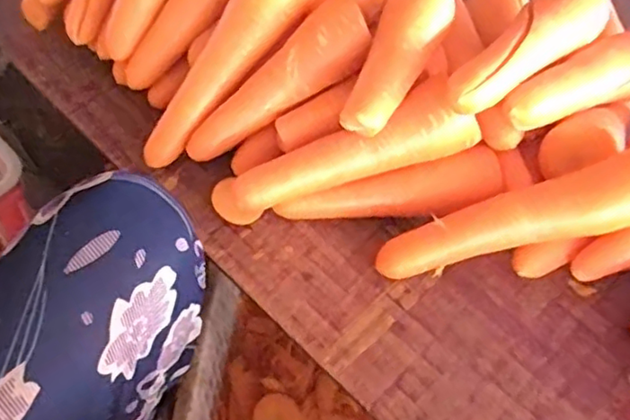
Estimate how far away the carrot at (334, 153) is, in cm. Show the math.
Endpoints: (224, 220), (451, 109)
True size ≈ 20.0 cm
Size in the image = sqrt((451 - 224)^2 + (220 - 109)^2) = 253 px
Focal length ≈ 620 px
Depth = focal length * true size / size in the image = 620 * 20.0 / 253 = 49.0 cm
